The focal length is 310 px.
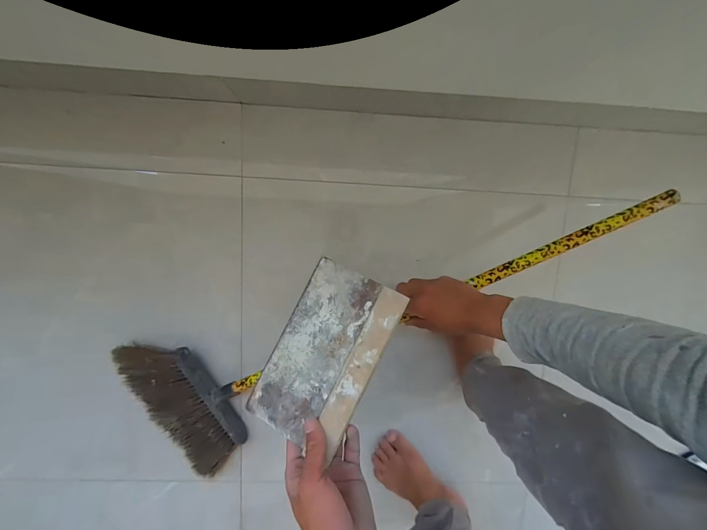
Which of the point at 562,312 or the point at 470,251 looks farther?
the point at 470,251

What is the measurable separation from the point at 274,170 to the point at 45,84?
366 mm

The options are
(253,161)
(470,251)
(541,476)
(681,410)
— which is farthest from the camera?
(470,251)

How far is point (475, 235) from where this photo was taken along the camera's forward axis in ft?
1.95

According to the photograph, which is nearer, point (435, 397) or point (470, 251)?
point (470, 251)

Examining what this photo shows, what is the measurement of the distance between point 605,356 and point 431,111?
1.328ft

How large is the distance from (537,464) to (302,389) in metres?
0.26

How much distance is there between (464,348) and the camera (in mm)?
551

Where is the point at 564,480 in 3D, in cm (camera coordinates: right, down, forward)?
(20.0, 20.4, 29.0)

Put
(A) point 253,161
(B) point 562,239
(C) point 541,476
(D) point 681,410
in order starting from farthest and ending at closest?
(A) point 253,161
(B) point 562,239
(C) point 541,476
(D) point 681,410

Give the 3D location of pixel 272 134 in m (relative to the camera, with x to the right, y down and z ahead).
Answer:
(-0.139, -0.223, 0.524)

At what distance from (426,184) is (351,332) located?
1.129 ft

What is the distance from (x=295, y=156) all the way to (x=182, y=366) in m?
0.41

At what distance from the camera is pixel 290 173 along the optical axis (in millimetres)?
532

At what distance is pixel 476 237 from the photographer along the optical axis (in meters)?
0.59

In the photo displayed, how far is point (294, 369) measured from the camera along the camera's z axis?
1.142ft

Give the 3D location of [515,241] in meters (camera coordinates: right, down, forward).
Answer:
(0.315, -0.046, 0.593)

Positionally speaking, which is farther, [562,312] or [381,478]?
[381,478]

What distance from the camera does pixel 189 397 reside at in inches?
21.10

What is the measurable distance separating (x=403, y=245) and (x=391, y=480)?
471 mm

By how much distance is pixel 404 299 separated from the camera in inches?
12.86

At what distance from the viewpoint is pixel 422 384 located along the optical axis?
31.52 inches

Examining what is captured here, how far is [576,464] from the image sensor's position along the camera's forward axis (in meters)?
0.29
